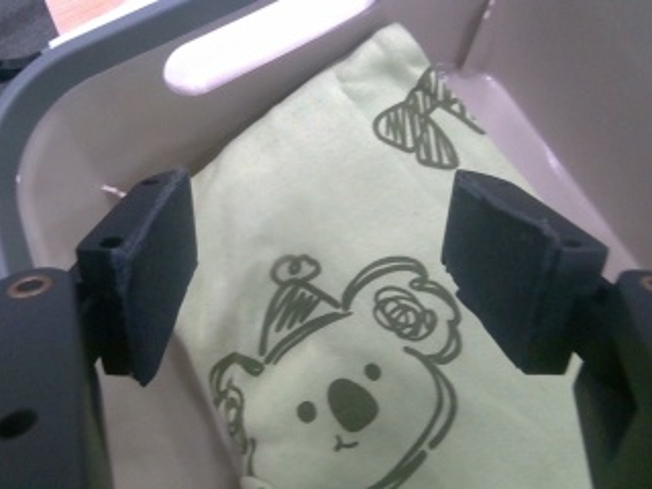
How far does the cloth near (349, 306) lie from the point of view of this shot? I need it in centimeters. Just the number.
14.4
Looking at this photo, what's the depth of the spot at (119, 355)? I need it in centimeters. Just the number.
7.8
Tell me how far into the scene the spot at (318, 98) sits, measured from the camera. I need it in centimeters. Just the number.
15.8
In terms of depth, which comes first from the camera: the spot at (522, 135) or the spot at (412, 465)?
spot at (412, 465)
How far off is the spot at (74, 457) from whoever took this picture? I need it in centimeters. Just the number.
4.6
Checking: how far is the spot at (302, 363) from my camera right now? I need it in centimeters. Just the number.
14.0
Not the pixel distance, the real one: how far is the cloth near (349, 306) from the spot at (119, 355)? I need it in centimeters. Just the number.
8.0
What's the depth of the spot at (235, 314) in this frame? I need it in centimeters. Just the number.
13.9
